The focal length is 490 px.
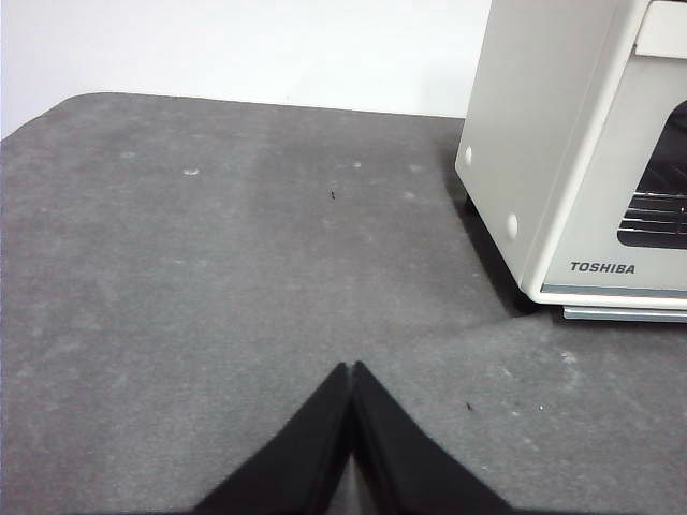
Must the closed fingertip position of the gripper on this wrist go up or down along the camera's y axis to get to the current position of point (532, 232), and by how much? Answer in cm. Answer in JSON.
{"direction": "up", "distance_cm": 4.6}

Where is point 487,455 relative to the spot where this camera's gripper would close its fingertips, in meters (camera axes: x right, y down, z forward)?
(0.068, 0.070, 0.124)

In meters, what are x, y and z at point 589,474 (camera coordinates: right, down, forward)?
(0.118, 0.108, 0.243)

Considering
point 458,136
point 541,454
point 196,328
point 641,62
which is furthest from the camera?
point 458,136

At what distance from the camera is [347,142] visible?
0.607 meters

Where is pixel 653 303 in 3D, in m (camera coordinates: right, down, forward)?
(0.195, 0.029, 0.317)

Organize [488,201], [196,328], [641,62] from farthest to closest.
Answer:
[488,201]
[196,328]
[641,62]

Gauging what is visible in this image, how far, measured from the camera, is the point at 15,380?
26.0cm

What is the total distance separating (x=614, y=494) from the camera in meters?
0.235

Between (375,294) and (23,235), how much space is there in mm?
272

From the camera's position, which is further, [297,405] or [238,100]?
[238,100]

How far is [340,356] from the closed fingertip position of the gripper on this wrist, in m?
0.175

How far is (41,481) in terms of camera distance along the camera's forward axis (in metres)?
0.215

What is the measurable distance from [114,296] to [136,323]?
1.35 inches

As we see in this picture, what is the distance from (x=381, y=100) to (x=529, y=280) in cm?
47.8

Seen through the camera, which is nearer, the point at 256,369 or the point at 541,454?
the point at 541,454

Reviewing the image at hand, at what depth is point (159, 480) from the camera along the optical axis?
221 mm

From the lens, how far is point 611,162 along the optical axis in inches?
10.22

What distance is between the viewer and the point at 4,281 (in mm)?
327

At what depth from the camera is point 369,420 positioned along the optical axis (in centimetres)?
8.9

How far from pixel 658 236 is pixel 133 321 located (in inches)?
12.71

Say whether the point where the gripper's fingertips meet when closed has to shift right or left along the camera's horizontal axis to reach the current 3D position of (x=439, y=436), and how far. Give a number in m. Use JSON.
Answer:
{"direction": "right", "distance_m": 0.045}

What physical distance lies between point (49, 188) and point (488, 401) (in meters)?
0.410

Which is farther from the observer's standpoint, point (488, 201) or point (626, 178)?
point (488, 201)

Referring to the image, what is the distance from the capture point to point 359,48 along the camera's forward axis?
2.206ft

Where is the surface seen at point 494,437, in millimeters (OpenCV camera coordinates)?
(75, 94, 257)

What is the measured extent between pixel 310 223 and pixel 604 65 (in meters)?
0.257
